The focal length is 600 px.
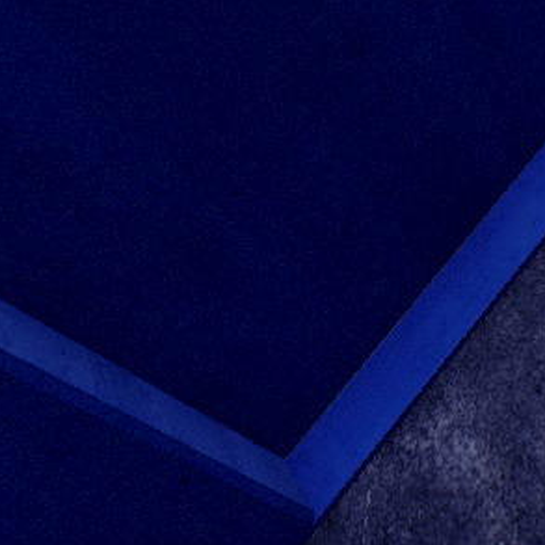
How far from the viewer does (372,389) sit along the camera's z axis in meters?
3.82

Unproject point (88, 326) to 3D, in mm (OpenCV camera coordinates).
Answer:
(-903, 245, 3197)

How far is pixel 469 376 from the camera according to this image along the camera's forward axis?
3.40 meters

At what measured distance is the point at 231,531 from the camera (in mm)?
3396

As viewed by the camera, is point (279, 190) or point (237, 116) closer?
point (237, 116)

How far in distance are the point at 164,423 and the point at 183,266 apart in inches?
30.5

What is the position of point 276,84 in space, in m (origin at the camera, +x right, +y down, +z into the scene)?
(0.03, -0.99, 3.03)

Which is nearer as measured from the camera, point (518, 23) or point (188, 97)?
point (188, 97)

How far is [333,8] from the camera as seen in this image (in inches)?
117

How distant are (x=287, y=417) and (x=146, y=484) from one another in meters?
1.08

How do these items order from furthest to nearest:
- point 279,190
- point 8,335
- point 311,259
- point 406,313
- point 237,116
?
point 406,313
point 311,259
point 279,190
point 237,116
point 8,335

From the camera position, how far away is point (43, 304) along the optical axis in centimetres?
307

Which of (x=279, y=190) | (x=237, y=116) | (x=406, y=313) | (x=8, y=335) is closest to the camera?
(x=8, y=335)

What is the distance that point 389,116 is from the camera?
3336 millimetres

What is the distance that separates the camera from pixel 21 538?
294 cm

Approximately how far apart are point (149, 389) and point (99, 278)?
68 centimetres

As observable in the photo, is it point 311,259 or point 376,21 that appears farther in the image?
point 311,259

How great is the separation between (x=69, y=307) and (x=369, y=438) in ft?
6.03

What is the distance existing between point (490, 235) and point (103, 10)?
8.67 ft

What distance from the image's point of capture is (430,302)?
12.6 feet

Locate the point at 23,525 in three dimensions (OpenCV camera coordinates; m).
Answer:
(-1.06, 1.07, 2.92)

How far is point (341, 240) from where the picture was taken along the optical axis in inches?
140

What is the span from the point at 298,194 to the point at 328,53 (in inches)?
31.3
